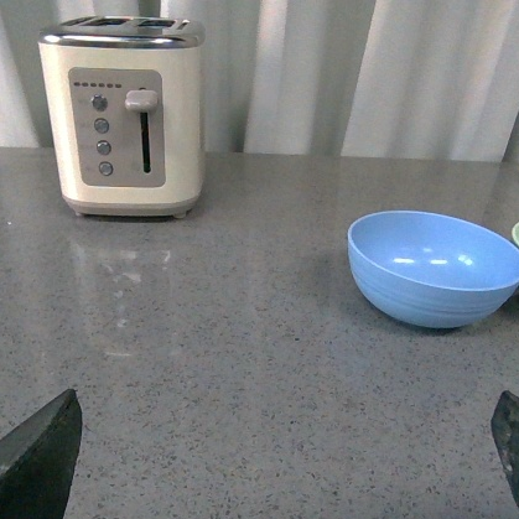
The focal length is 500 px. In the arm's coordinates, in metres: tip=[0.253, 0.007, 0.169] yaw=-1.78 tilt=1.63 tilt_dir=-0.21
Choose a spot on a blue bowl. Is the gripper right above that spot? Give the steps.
Blue bowl: at (435, 265)
Spot straight below the gripper: below the picture
Gap right in the picture ≈ 0.175 m
Gap up in the picture ≈ 0.328 m
Picture right, in the arm's axes = (cos(yaw), sin(yaw)) = (cos(-1.78), sin(-1.78)) = (-0.208, -0.978)
Picture up, in the arm's axes = (-sin(yaw), cos(yaw)) = (0.978, -0.208)
Move = gap right × picture right + gap up × picture up = 0.175 × (-0.208, -0.978) + 0.328 × (0.978, -0.208) = (0.284, -0.239) m
Goal = tip + move = (0.253, 0.007) + (0.284, -0.239) = (0.537, -0.232) m
Length of the move = √(0.284² + (-0.239)²) = 0.371 m
Lined up (within 0.02 m)? 0.371 ≥ 0.02, so no
